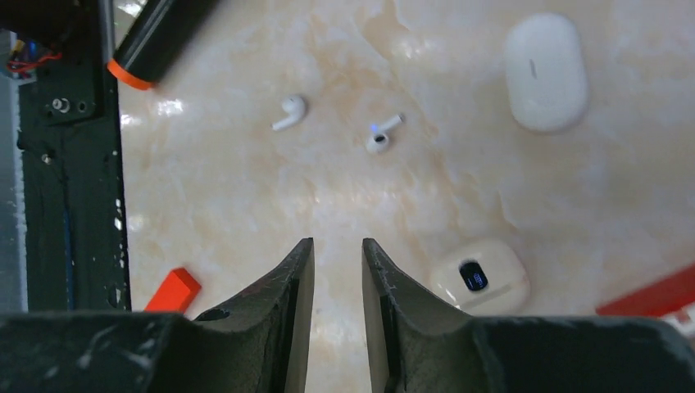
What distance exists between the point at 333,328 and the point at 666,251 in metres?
0.208

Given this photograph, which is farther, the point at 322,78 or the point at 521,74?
the point at 322,78

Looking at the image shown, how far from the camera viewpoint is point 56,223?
328 millimetres

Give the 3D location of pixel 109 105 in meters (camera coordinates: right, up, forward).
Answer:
(-0.215, 0.085, 0.317)

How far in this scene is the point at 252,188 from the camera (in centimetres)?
27.4

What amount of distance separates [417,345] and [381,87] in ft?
0.729

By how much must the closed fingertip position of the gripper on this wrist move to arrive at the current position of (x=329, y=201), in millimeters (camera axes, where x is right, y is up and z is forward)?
(-10, 18, 106)

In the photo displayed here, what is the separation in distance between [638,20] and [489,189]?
0.125m

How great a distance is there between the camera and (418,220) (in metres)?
0.237

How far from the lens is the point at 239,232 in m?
0.277

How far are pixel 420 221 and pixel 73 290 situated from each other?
1.065 ft

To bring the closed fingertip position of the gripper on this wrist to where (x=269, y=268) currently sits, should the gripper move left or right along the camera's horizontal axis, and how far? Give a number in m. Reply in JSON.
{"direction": "left", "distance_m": 0.056}

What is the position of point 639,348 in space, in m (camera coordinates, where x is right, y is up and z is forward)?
(0.027, -0.014, 0.032)

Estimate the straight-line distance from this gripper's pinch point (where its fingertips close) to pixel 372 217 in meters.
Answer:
0.100

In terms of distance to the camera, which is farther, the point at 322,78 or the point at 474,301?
the point at 322,78

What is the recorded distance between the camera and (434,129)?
0.234m

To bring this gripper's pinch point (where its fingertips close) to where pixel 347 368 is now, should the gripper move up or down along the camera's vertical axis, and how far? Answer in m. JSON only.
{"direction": "down", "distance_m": 0.100}

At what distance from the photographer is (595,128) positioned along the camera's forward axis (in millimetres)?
207

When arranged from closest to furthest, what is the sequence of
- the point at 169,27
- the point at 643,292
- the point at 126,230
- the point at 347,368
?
the point at 643,292, the point at 347,368, the point at 169,27, the point at 126,230

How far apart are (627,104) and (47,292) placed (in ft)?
1.587

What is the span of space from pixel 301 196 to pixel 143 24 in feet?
0.596

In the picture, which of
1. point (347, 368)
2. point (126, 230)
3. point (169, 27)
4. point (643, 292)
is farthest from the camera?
point (126, 230)

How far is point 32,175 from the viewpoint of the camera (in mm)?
337

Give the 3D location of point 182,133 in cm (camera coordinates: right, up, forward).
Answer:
(-13.8, 5.4, 29.4)

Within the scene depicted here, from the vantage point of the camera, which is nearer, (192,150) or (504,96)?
(504,96)

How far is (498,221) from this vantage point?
0.222 m

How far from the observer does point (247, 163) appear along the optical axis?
0.275 metres
